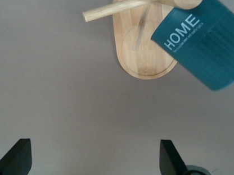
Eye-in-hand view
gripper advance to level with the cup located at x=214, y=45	5.6 cm
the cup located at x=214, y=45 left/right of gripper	Right
